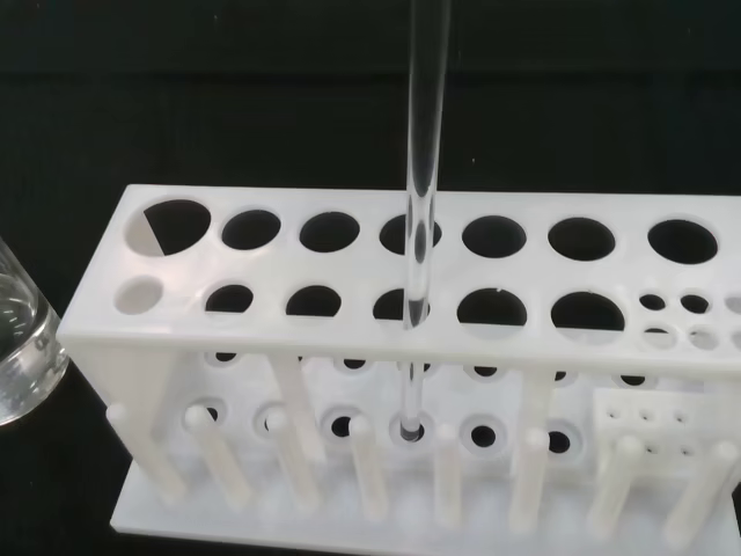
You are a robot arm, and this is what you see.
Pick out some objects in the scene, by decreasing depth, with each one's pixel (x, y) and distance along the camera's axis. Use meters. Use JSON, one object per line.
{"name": "clear glass beaker", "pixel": [32, 361], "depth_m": 0.304}
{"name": "white test tube rack", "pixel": [567, 385], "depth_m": 0.293}

